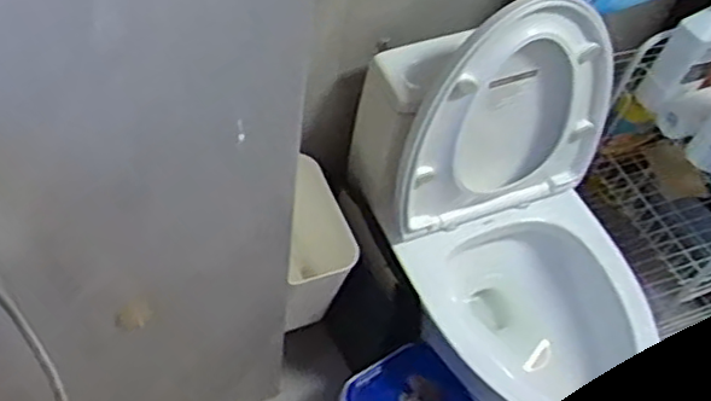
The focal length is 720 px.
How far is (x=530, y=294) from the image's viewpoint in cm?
143.8

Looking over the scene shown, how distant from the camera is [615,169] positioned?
60.49 inches

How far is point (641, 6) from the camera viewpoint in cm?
123.5

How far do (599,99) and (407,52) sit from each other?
327 millimetres

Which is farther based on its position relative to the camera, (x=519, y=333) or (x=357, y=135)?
(x=519, y=333)

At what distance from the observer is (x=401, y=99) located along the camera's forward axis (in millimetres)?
1154

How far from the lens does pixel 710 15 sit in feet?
4.002

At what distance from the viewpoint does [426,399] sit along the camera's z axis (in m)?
1.337

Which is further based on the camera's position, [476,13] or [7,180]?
[476,13]

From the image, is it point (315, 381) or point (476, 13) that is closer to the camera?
point (476, 13)

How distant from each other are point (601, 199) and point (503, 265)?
0.282m

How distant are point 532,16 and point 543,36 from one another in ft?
0.139

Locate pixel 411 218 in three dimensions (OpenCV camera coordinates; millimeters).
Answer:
(94, 29, 1273)

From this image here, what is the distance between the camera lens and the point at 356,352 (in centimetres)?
143.0

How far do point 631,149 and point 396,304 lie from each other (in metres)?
0.605

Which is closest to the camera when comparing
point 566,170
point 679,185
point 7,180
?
point 7,180

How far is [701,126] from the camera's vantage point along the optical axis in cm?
130.3

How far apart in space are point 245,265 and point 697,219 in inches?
36.56

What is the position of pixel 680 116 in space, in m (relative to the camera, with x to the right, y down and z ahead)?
(0.560, -0.148, 1.319)

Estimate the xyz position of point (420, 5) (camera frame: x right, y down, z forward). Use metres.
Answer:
(0.123, -0.374, 1.382)

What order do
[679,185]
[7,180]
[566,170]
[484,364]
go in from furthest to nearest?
[679,185], [566,170], [484,364], [7,180]

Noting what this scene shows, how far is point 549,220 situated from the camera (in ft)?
4.493

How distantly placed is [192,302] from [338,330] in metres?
0.385
